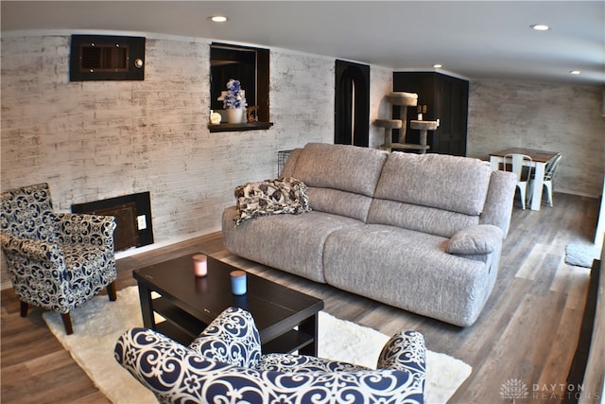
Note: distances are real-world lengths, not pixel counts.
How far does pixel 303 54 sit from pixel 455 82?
3784 millimetres

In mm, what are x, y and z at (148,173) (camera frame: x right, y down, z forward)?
(-1457, -269, 4422)

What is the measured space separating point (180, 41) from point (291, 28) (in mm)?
1291

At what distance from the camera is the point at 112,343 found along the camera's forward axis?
278 centimetres

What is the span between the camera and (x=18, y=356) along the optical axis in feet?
8.85

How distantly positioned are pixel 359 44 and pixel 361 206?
1.81 m

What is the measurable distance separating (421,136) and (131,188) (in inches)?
191

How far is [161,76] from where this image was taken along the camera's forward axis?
4.37 m

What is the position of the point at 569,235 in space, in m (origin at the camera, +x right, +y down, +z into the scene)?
(2.98, 0.37, 5.20)

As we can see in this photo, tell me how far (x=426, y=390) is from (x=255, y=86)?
4.08 m

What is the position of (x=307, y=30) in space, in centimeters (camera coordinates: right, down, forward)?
(4, -141, 384)

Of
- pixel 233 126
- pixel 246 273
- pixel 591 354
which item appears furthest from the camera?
pixel 233 126

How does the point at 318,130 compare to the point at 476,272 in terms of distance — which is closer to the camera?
the point at 476,272

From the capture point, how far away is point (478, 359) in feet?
8.75

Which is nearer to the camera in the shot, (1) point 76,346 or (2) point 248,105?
(1) point 76,346

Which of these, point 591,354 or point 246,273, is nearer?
point 591,354

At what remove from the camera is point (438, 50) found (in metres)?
4.87

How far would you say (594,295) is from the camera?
3.47m

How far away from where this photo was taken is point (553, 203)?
692 centimetres

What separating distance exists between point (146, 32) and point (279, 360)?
11.0 ft

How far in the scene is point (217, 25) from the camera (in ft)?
12.0

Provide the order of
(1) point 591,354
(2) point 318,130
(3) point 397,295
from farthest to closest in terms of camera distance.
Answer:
(2) point 318,130, (3) point 397,295, (1) point 591,354

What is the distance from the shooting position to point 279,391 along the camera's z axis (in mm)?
1005
